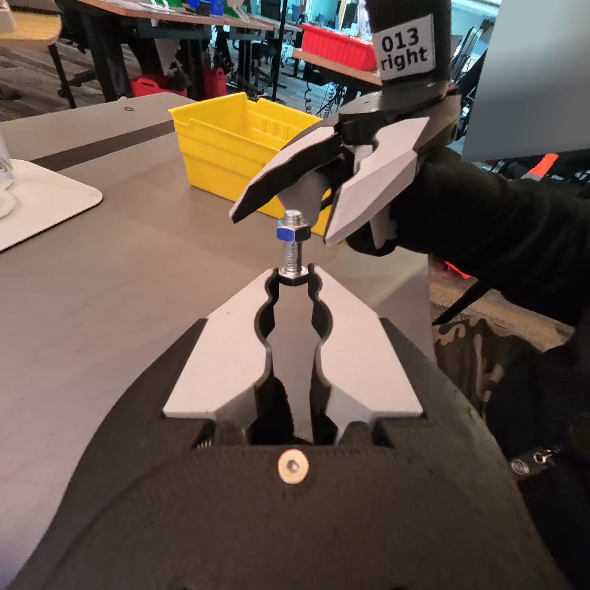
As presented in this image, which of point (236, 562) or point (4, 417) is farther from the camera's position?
point (4, 417)

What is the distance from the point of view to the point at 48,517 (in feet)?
0.483

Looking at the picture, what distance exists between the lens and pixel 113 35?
1.816 m

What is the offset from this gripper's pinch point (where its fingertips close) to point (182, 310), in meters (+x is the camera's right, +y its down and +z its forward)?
(-0.117, 0.031, 0.105)

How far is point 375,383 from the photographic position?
70mm

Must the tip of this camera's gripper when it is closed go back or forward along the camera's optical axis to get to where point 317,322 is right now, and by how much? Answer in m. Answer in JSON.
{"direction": "back", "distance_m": 0.044}

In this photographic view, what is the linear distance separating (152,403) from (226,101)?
515mm

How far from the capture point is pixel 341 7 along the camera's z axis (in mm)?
4548

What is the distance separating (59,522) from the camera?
0.148 feet

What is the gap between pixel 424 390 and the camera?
6.8 cm

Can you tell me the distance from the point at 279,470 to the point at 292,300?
248 mm

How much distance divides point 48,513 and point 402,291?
1.256 feet

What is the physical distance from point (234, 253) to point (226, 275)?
4.2cm

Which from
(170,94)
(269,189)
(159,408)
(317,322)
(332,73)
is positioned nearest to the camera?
(159,408)

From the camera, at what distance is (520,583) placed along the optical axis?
36mm

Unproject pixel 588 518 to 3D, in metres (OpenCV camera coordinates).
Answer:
(0.178, 0.136, 0.150)

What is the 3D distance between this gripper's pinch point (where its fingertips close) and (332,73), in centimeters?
181.5

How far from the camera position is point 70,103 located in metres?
1.353

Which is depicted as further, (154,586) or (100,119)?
(100,119)

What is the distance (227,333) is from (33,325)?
9.60 inches

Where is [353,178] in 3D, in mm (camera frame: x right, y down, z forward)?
(28, -55, 117)

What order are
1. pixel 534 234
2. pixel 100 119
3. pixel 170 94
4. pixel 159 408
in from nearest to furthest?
pixel 159 408
pixel 534 234
pixel 100 119
pixel 170 94

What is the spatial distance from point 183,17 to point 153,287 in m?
2.695

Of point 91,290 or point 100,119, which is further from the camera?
point 100,119

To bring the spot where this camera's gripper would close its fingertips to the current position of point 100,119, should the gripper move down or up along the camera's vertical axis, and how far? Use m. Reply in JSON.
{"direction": "up", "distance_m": 0.343}

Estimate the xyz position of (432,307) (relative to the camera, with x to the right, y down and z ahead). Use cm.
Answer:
(77.8, 6.9, 140.4)

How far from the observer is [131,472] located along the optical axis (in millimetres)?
52
